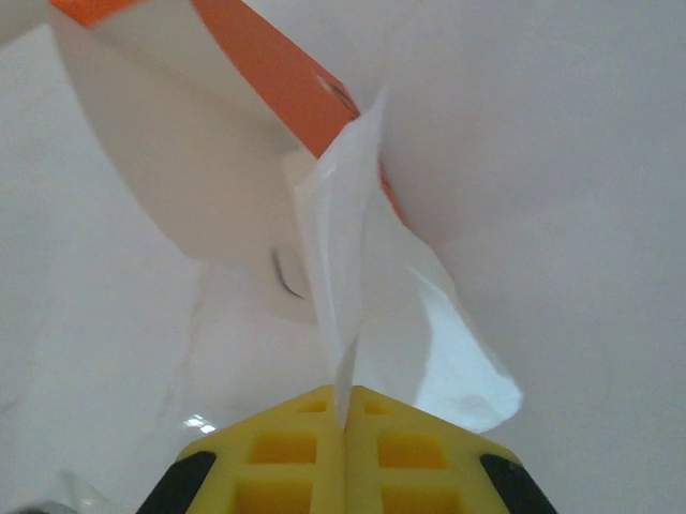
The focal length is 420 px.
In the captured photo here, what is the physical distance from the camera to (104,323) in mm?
273

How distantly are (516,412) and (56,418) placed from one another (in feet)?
0.93

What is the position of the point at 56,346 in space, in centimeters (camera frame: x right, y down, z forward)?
(-19.3, 6.1, 28.3)

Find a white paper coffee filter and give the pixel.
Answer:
[358, 280]

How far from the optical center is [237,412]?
236mm

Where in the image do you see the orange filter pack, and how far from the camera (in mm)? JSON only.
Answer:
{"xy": [281, 77], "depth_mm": 146}

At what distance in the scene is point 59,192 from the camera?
30.1 cm

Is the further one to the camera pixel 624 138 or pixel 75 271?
pixel 75 271

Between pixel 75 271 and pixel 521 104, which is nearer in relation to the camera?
pixel 521 104

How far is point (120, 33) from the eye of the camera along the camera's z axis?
0.14 meters

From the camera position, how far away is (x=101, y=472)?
25.8 cm

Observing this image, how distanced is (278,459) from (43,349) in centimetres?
29.0

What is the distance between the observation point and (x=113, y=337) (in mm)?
269

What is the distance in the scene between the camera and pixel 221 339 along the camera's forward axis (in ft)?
0.80

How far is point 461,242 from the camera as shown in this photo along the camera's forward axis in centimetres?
21.1

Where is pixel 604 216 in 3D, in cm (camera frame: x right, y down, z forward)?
(12.2, -1.9, 19.3)

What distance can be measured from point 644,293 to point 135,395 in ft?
0.92

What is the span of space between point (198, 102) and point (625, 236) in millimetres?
202

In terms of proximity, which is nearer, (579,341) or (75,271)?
(579,341)
